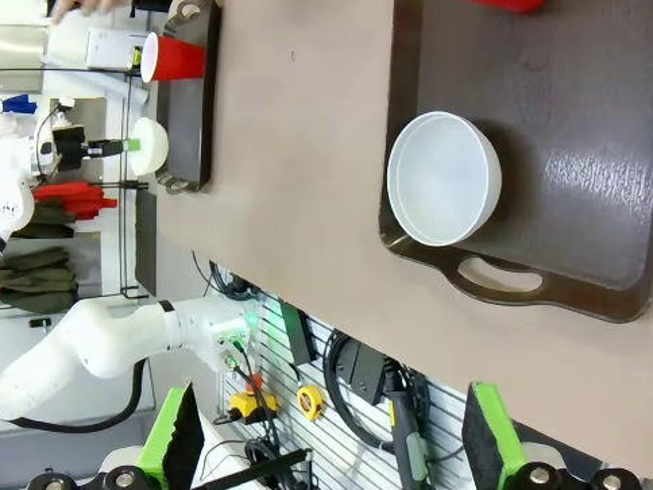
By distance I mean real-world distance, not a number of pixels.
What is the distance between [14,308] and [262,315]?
3.698 m

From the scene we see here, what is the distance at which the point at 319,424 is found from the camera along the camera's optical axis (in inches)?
36.55

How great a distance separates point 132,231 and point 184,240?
3.501 m

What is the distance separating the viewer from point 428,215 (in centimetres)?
45.0

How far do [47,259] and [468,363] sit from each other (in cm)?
417.6

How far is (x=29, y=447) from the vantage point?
3.541m

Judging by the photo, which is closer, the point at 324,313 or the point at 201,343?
the point at 324,313

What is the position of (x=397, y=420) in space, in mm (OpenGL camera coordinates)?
(104, -257, -682)

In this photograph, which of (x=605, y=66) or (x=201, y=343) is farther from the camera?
(x=201, y=343)

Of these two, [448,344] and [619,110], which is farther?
[448,344]

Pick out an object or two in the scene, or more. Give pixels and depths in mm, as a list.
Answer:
- rack (354, 473): 849 mm

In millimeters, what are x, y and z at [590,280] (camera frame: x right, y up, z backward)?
(209, -27, -349)

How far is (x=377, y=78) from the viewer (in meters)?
0.530

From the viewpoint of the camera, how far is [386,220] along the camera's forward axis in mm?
502

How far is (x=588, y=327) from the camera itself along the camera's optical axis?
35.2 centimetres

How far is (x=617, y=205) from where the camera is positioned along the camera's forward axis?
0.328 metres

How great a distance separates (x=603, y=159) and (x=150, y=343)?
869mm

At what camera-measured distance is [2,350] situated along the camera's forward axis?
367.8cm
